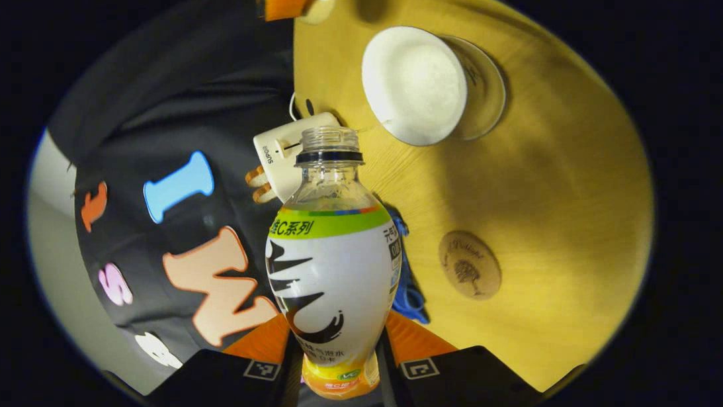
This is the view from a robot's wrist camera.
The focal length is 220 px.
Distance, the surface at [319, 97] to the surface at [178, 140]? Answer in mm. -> About 586 mm.
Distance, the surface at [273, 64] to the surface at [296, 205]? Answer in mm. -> About 971 mm.
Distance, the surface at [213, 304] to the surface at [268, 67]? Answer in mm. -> About 1087 mm.
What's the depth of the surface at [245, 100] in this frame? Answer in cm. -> Maybe 63.6 cm.
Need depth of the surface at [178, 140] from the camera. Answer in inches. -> Its depth is about 21.4 in.
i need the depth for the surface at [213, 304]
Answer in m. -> It's roughly 0.517 m from the lens.
